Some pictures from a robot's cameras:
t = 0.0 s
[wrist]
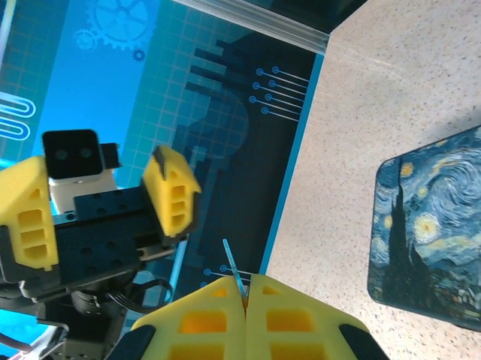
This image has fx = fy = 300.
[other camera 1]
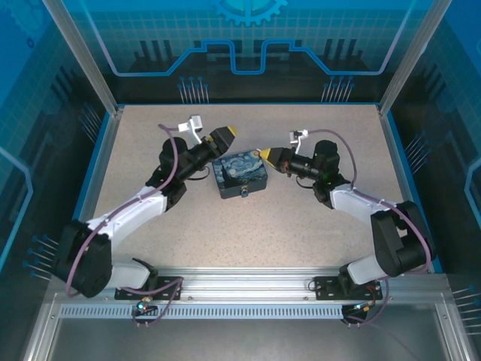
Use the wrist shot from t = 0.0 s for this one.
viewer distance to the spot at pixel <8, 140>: 25.8 inches
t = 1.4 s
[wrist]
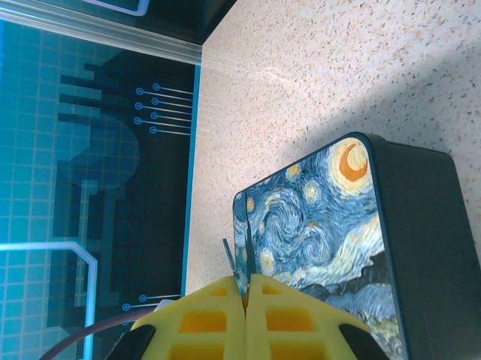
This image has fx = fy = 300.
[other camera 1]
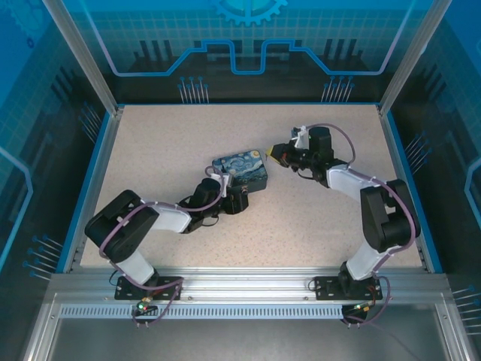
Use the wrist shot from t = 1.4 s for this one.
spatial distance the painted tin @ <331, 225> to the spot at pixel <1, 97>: 29.1 inches
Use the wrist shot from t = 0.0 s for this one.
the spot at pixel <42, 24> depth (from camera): 25.9 inches
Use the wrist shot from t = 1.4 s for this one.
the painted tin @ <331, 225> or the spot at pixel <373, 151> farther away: The painted tin @ <331, 225>
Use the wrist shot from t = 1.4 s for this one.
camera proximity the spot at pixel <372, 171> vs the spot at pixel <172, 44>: The spot at pixel <372, 171>
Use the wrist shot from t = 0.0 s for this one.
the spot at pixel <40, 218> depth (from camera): 6.2 inches
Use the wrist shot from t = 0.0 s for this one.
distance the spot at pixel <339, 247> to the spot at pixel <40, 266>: 15.2 inches
